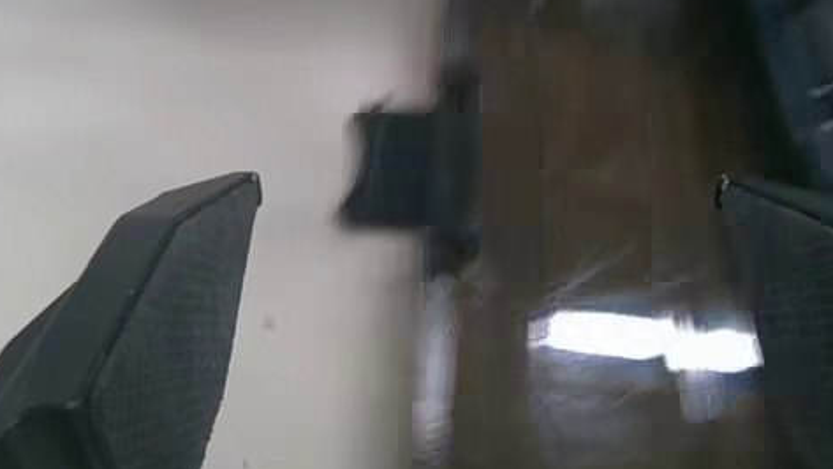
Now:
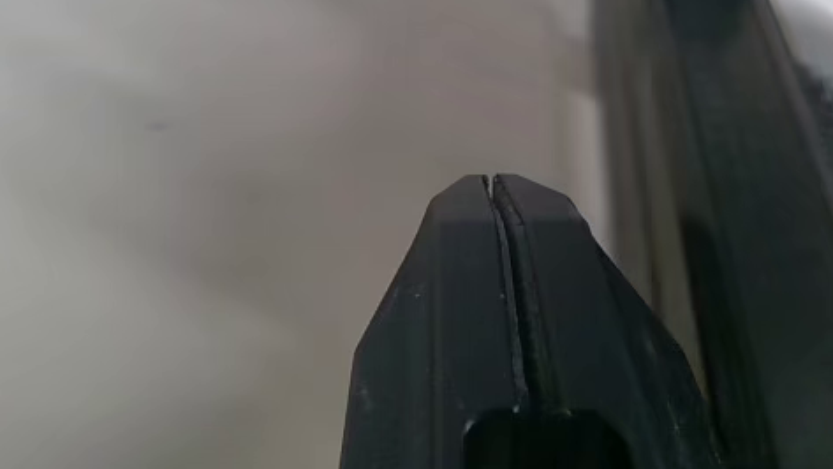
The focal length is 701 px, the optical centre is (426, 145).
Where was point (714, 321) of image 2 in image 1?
on the gripper
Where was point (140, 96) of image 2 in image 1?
hidden
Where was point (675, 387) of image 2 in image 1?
on the gripper
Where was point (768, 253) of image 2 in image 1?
on the gripper
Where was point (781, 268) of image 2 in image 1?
on the gripper
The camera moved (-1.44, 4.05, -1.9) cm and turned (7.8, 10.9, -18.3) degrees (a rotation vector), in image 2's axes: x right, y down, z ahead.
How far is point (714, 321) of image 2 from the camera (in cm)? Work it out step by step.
In image 1: it moves with the camera, so can't triangulate
Estimated depth ~ 7.2 cm
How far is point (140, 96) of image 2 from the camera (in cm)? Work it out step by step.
In image 1: hidden, so can't triangulate
Estimated depth ~ 14.0 cm
